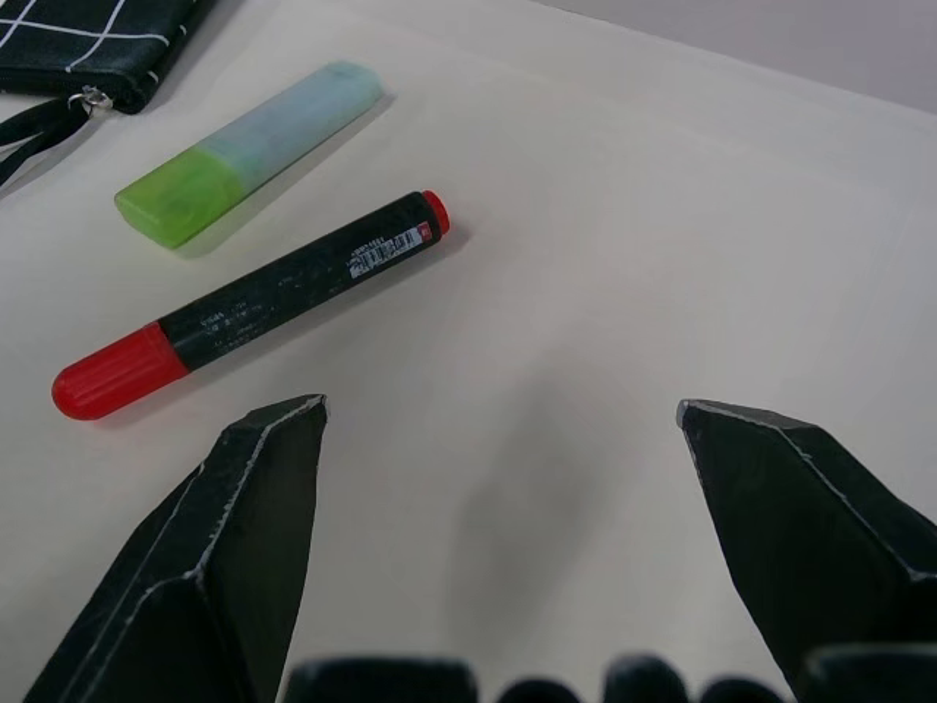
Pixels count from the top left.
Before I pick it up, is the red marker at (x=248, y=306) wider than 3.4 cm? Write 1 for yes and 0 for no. 0
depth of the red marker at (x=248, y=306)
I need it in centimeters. Roughly 18.0 cm.
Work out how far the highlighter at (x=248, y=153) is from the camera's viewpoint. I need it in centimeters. 22.3 cm from the camera.
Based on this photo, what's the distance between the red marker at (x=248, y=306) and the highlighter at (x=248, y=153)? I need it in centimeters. Roughly 7.8 cm.
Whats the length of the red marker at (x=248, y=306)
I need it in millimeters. That's around 135 mm.
